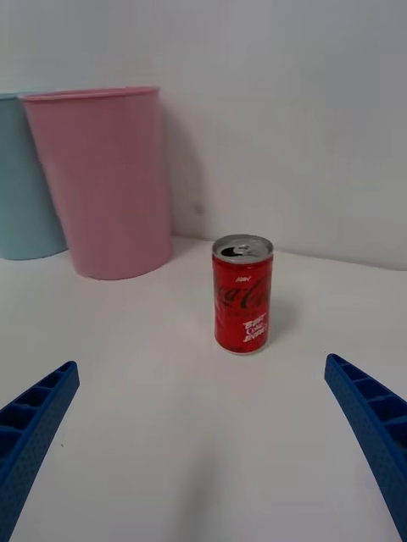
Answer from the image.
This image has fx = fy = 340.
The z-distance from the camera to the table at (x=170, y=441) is 24.2 centimetres.
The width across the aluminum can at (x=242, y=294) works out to 4.9 centimetres.
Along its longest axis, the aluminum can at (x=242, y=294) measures 11.1 centimetres.
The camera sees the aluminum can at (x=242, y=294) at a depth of 27.8 centimetres.
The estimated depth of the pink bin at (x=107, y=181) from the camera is 37.9 centimetres.
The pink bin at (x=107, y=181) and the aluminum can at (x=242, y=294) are 21.2 centimetres apart.
